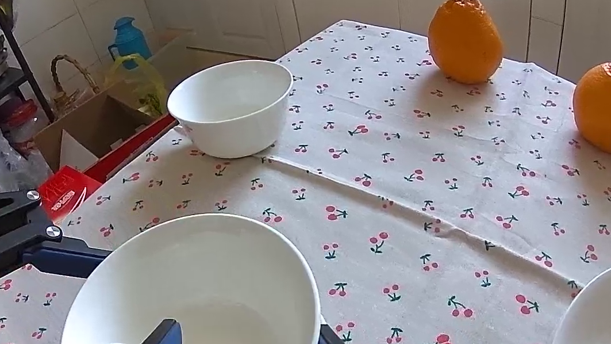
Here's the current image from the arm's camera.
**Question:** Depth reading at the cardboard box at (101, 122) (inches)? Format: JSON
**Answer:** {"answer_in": 42.9}

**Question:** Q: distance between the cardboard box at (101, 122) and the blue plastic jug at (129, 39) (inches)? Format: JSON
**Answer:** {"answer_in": 26.0}

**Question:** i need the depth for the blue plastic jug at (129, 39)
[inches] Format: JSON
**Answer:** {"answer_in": 60.9}

